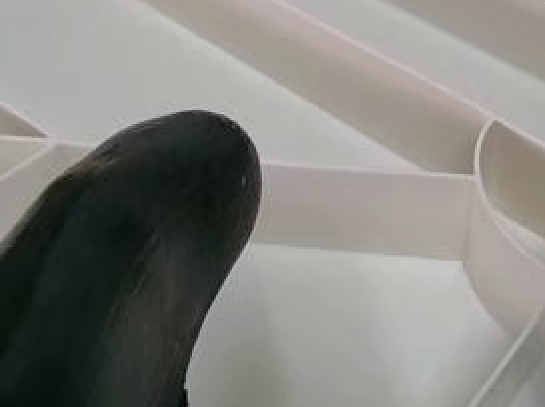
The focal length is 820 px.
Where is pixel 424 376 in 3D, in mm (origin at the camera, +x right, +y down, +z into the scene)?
(35, 39, 184)

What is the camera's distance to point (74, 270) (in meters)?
0.07

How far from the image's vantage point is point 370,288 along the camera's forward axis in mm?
199

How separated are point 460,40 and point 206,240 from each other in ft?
0.54

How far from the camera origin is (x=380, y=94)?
0.697ft

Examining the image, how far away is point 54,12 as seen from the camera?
25.4 centimetres

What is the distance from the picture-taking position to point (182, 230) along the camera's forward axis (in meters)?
0.08

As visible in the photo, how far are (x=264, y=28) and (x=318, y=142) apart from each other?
3.9 cm

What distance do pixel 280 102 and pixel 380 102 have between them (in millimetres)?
31

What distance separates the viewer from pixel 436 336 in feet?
0.62

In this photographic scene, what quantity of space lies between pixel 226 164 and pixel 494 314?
11.1cm

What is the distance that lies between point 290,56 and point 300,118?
0.02 m

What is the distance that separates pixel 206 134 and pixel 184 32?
159 mm

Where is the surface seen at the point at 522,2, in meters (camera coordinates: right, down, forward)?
(0.069, -0.055, 0.211)

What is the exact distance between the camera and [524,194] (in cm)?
19.0

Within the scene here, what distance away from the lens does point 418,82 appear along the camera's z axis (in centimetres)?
20.3

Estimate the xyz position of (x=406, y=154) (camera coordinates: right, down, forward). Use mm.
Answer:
(36, -13, 213)

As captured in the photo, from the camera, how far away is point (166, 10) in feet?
0.82
